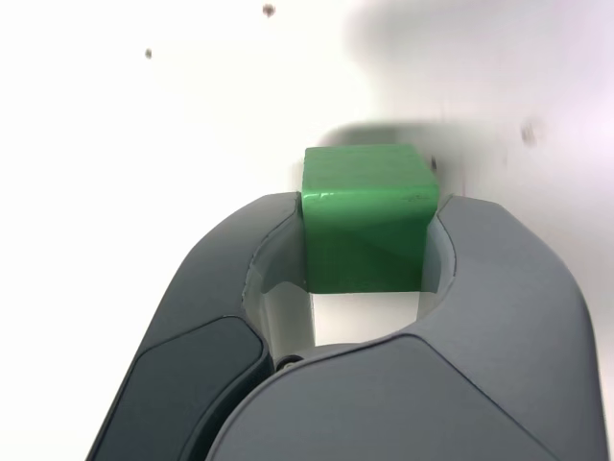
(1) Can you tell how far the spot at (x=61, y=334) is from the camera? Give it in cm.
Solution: About 26.0 cm from the camera.
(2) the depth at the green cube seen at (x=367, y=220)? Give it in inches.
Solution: Around 4.1 in.
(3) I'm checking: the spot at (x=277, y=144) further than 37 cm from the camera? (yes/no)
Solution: No.
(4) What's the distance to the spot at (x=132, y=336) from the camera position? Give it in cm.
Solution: I'd say 25.4 cm.
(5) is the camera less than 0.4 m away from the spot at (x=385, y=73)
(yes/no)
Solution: Yes.
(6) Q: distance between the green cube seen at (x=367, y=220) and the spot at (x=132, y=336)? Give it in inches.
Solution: Looks like 8.5 in.
